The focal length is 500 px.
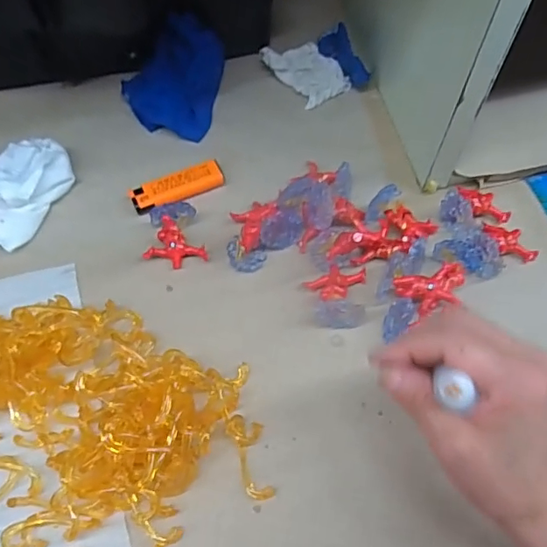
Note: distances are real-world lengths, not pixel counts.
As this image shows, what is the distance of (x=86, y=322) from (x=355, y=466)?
0.707 feet

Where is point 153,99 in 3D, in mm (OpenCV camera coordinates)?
(-109, -154, 489)

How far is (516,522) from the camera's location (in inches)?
8.90

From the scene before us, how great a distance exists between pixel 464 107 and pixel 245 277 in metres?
0.201

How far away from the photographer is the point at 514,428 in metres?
0.224

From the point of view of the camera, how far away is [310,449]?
32.9 centimetres

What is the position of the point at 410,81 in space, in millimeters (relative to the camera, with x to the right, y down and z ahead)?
(114, -154, 443)

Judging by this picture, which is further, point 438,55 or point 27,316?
point 438,55

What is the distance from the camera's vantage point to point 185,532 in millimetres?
303

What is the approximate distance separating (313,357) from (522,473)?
0.565ft

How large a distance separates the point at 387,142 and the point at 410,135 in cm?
3.3

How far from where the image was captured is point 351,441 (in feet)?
1.082

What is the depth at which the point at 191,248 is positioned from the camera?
40.7 centimetres

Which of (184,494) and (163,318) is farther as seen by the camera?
(163,318)

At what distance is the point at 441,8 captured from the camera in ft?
1.253

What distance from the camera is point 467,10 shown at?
0.348 meters

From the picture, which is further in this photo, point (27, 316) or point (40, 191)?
point (40, 191)

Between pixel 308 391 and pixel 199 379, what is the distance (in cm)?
8.0

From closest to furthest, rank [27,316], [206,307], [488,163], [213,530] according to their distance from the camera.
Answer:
[213,530], [27,316], [206,307], [488,163]

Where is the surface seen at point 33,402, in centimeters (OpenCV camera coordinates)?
(-16.3, 8.9, 33.2)

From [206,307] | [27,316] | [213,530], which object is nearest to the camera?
[213,530]

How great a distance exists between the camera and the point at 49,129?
49.0 centimetres

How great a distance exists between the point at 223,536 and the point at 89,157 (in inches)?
13.65
